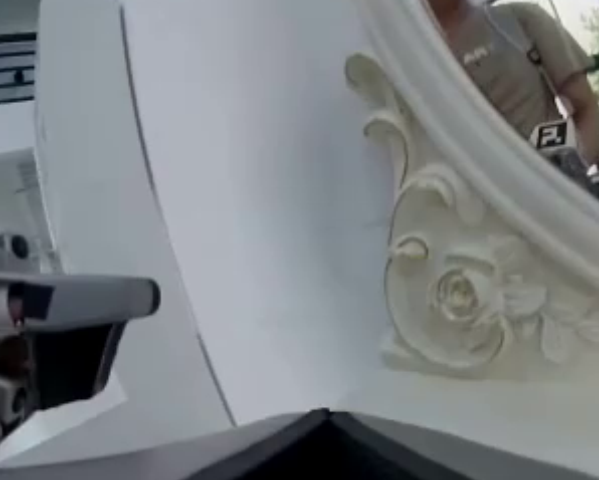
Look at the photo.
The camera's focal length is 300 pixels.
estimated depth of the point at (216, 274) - 653 mm
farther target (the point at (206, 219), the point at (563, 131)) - the point at (206, 219)
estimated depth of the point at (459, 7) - 205 mm
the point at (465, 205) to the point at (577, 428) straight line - 200 mm
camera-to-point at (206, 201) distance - 615 mm
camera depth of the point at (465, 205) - 223 mm
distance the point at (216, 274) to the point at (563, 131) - 629 mm
